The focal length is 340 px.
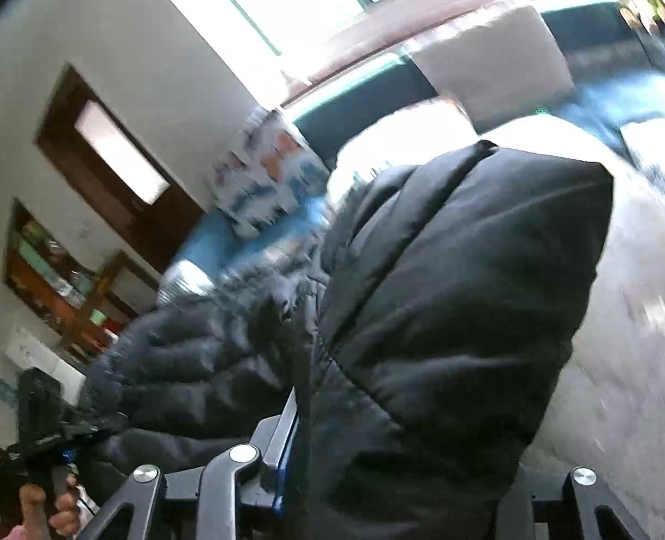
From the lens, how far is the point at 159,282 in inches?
101.71

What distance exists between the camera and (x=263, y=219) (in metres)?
1.642

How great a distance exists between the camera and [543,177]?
6.6 centimetres

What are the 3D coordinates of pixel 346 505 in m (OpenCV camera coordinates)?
(0.002, 0.050, 0.058)

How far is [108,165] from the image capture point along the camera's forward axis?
2.191m

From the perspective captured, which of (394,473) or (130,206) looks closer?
(394,473)

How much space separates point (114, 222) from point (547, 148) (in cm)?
278.9

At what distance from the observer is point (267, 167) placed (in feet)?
5.101

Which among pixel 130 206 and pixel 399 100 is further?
pixel 130 206

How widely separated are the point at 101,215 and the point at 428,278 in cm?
284.1

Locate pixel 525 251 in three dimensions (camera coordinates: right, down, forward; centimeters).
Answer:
(4.1, -0.5, 6.2)

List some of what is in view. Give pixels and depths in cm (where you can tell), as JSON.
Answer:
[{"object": "wall shelf", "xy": [62, 283]}, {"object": "black puffer jacket", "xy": [447, 306], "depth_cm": 6.5}]

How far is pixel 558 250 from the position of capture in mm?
60

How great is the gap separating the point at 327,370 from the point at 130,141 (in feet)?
7.444

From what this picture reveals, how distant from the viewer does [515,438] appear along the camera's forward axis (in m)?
0.055

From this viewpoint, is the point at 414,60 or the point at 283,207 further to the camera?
the point at 283,207

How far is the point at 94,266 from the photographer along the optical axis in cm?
251.0

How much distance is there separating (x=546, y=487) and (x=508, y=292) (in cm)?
5.0
